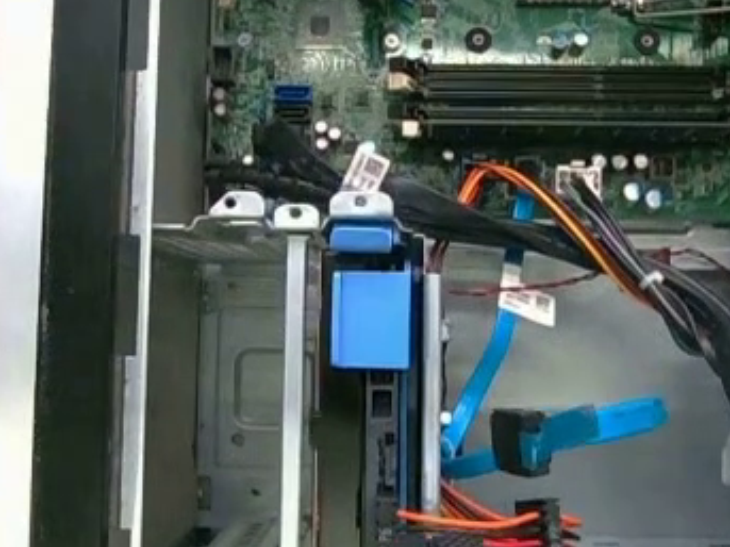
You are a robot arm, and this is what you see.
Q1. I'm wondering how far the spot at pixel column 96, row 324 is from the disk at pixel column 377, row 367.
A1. roughly 7.4 cm

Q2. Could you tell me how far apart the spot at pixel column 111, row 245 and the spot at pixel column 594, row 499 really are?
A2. roughly 25.6 cm

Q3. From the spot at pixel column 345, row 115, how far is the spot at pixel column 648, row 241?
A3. roughly 14.5 cm

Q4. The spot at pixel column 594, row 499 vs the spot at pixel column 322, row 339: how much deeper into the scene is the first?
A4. roughly 14.4 cm

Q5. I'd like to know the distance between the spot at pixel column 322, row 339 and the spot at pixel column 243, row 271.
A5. roughly 15.9 cm

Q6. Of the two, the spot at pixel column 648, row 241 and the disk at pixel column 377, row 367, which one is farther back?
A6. the spot at pixel column 648, row 241

